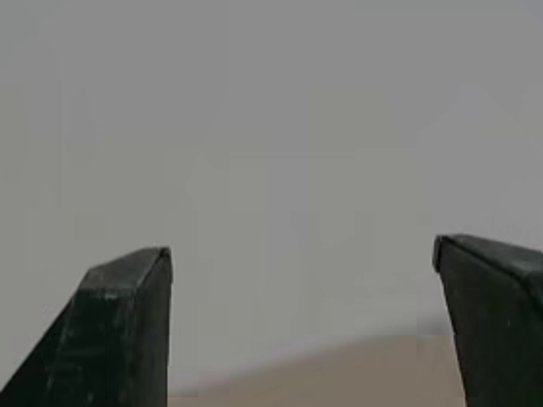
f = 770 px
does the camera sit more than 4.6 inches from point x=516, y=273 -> No.
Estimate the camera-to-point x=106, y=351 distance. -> Approx. 2.8 inches.
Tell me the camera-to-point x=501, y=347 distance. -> Approx. 3.3 inches.
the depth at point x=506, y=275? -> Approx. 3.3 inches.
